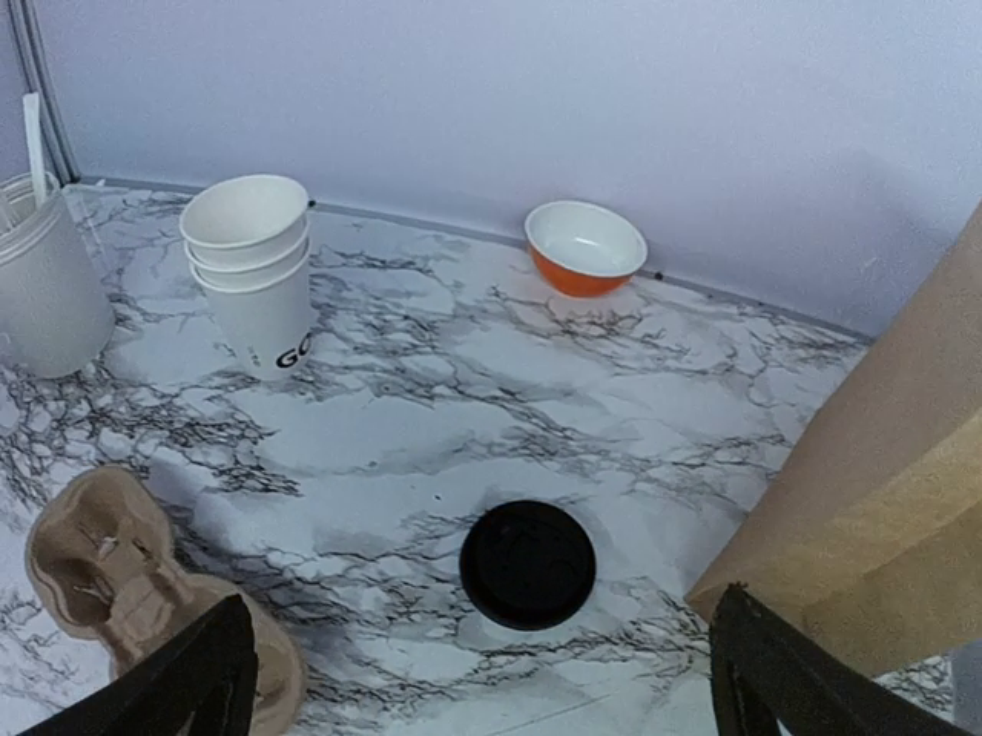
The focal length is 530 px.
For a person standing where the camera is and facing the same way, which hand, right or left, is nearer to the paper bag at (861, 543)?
Right.
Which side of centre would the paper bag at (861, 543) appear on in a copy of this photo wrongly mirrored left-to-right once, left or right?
Left.
